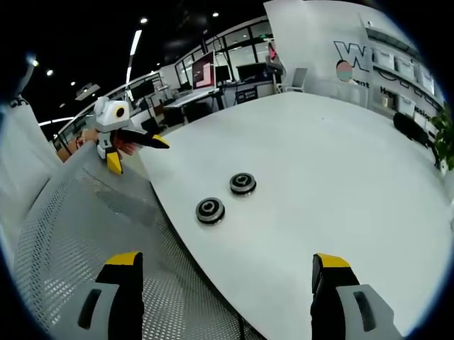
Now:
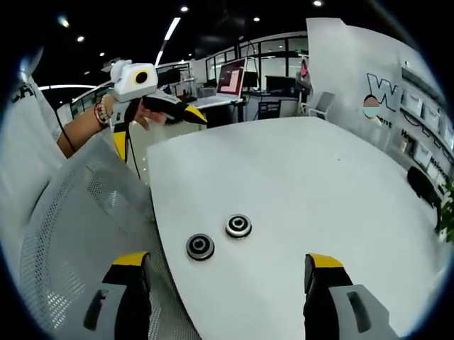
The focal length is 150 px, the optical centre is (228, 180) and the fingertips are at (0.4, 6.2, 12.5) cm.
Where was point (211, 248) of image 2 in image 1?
[221, 208]
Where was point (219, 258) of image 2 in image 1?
[230, 218]
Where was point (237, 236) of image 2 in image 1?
[243, 192]
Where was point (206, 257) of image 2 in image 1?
[217, 218]
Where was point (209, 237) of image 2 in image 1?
[217, 198]
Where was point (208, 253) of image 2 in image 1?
[218, 213]
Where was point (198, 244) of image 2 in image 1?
[207, 207]
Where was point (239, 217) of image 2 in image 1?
[242, 175]
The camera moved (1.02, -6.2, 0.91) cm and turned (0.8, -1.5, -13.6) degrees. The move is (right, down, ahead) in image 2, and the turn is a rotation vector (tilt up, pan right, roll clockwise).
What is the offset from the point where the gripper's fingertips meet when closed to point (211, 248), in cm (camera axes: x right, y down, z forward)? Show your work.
Same point in image 1: (221, 208)
Lens distortion: too large to triangulate
Estimated depth: about 20.3 cm
Right of the camera: about -2.5 cm
Down from the camera: about 10.0 cm
Offset = (right, down, depth) - fingertips = (-2.5, 10.0, 20.3) - (0.4, 6.2, 12.5) = (-2.9, 3.8, 7.8) cm
If I closed now, would that point be between the fingertips? no
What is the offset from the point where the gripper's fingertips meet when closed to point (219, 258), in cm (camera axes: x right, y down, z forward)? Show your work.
Same point in image 1: (230, 218)
Lens distortion: too large to triangulate
Estimated depth: about 20.6 cm
Right of the camera: about -1.4 cm
Down from the camera: about 11.9 cm
Offset = (right, down, depth) - fingertips = (-1.4, 11.9, 20.6) - (0.4, 6.2, 12.5) = (-1.8, 5.7, 8.1) cm
If I closed now, would that point be between the fingertips? no
